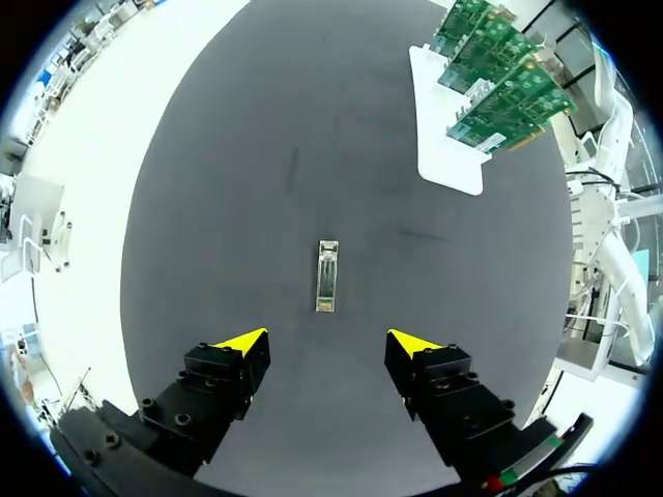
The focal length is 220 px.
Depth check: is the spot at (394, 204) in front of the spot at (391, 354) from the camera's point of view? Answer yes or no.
no
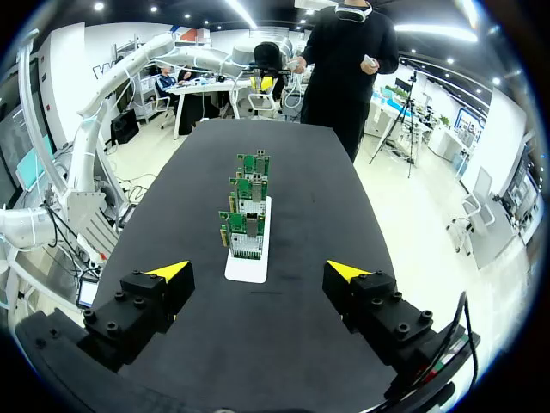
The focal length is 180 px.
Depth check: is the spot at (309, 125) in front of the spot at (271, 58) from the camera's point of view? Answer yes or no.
no
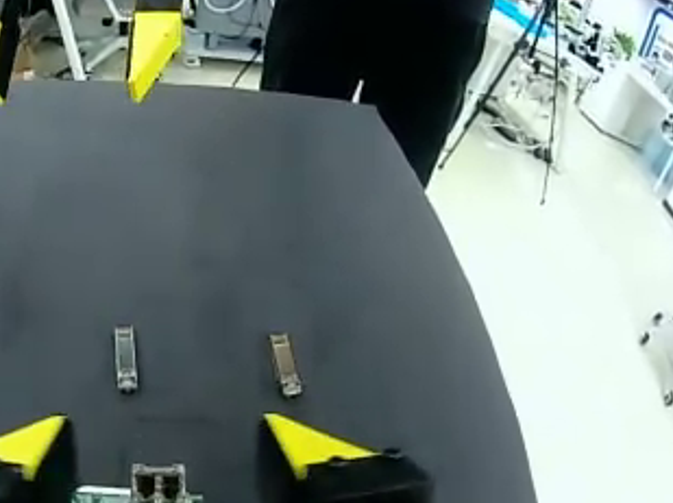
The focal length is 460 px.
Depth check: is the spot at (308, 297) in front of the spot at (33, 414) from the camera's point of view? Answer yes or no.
no
